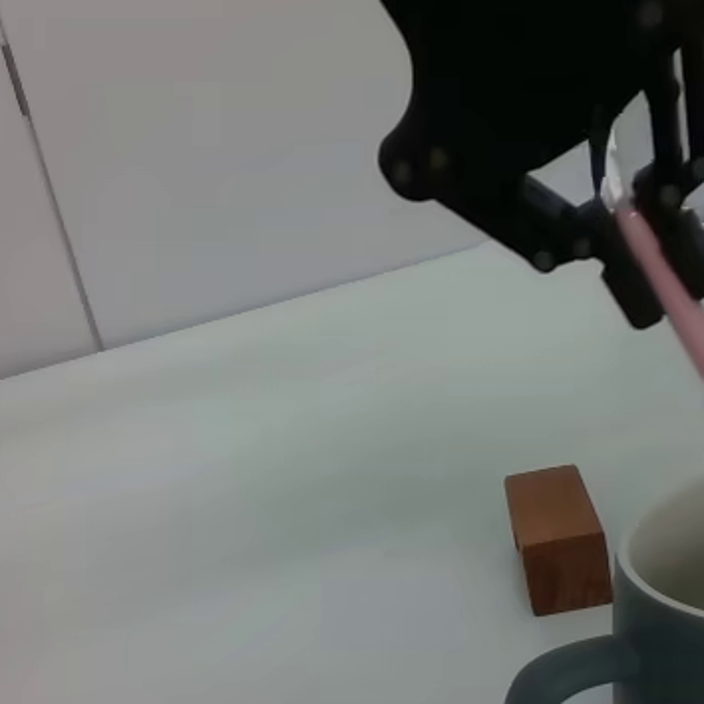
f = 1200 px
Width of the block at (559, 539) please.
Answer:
2.9 centimeters or so.
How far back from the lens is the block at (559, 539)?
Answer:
It's roughly 41.5 centimeters from the lens.
